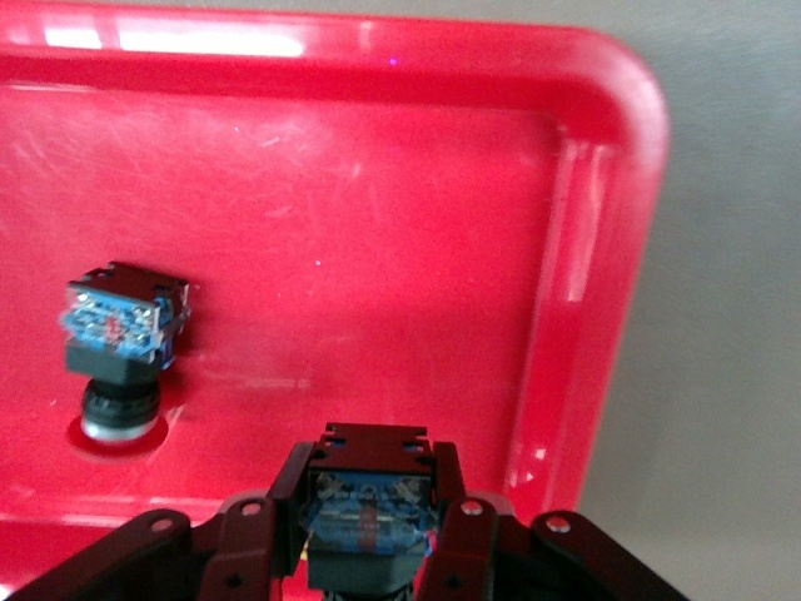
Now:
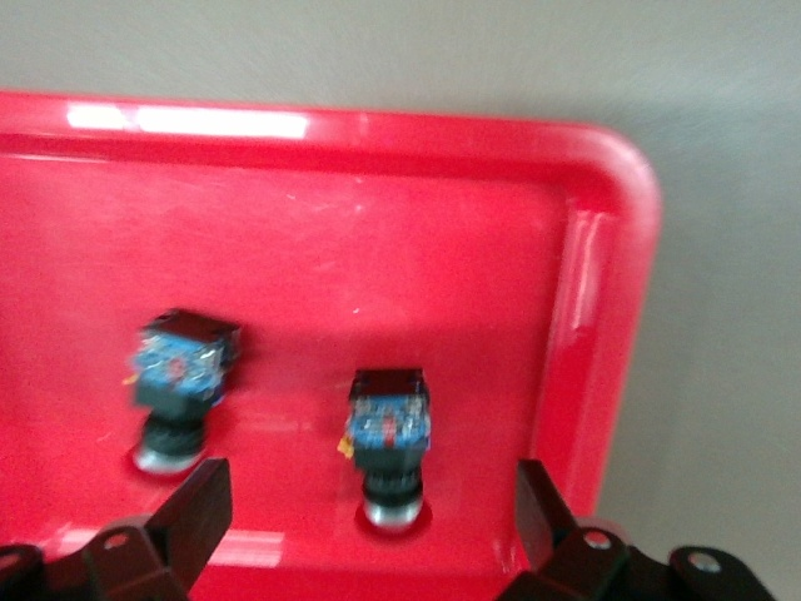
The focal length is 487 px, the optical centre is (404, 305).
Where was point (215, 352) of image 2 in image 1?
[154, 310]
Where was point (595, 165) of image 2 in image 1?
[591, 81]
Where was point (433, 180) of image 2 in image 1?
[401, 108]
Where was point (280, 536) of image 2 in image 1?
hidden
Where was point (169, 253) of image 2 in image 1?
[101, 197]
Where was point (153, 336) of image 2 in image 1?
[84, 292]
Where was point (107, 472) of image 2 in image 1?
[56, 441]
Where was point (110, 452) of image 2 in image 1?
[56, 422]
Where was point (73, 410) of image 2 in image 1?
[11, 374]
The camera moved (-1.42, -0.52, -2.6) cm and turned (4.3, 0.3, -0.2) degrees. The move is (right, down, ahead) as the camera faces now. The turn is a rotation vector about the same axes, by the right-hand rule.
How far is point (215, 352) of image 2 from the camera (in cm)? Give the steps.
Same point in image 1: (154, 310)
Lens distortion: small
With the camera's turn undone = (154, 310) rotated by (-4.3, -0.3, 0.2) degrees = (150, 346)
Shift in x = 150 − 215 = -65 px
Pixels from centre = 150 − 404 = -254 px
Depth = (focal length × move right − pixels from centre × move ahead) ÷ shift = (487 × (-1.42) − (-254) × (-2.6)) ÷ (-65) = (-691.54 − 660.4) ÷ (-65) = -1351.94 ÷ (-65) = 20.8 cm
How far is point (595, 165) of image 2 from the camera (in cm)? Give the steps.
Same point in image 1: (591, 81)
Lens distortion: small
With the camera's turn undone = (591, 81) rotated by (-4.3, -0.3, 0.2) degrees = (583, 125)
Shift in y = 125 − 165 = -40 px
Pixels from centre = 125 − 305 = -180 px
Depth = (focal length × move down − pixels from centre × move ahead) ÷ shift = (487 × (-0.52) − (-180) × (-2.6)) ÷ (-40) = (-253.24 − 468) ÷ (-40) = -721.24 ÷ (-40) = 18.0 cm
